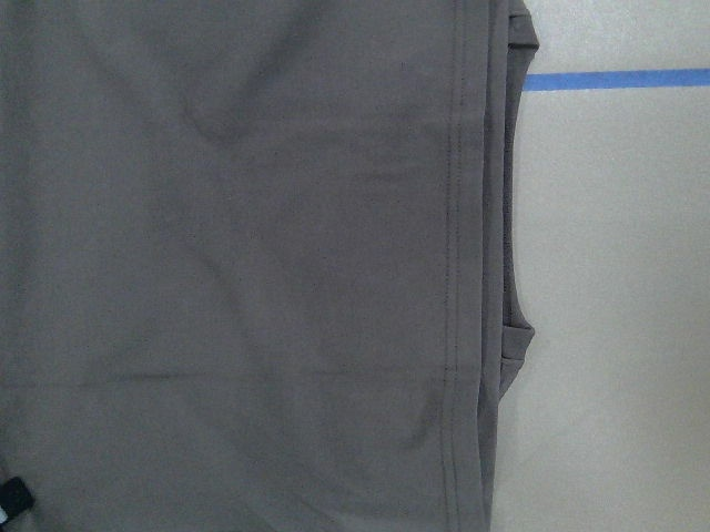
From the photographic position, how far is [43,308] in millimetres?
342

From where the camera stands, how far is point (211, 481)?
0.32 m

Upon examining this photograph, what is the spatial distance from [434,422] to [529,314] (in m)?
0.09

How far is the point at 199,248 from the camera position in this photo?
327mm

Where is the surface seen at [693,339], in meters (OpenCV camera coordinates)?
(0.191, 0.043, 0.289)

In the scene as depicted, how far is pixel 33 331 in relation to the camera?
0.34m

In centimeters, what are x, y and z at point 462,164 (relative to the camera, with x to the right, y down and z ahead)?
(6.3, -6.0, 30.7)

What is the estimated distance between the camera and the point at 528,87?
0.31 metres

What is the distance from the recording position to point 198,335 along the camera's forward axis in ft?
1.06

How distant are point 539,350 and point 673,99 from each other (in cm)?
16.5

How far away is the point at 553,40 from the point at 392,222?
14.4cm

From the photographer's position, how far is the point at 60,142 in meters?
0.34

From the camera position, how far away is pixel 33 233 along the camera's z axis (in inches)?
13.53

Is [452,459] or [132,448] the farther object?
[132,448]

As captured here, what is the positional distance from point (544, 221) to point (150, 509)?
0.988 ft

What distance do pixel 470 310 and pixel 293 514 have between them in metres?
0.16

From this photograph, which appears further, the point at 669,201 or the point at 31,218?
the point at 31,218

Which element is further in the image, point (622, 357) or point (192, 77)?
point (192, 77)

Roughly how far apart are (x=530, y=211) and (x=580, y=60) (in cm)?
9.4

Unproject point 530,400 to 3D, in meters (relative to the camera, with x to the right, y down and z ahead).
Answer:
(0.102, 0.080, 0.300)

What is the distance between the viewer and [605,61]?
0.30m
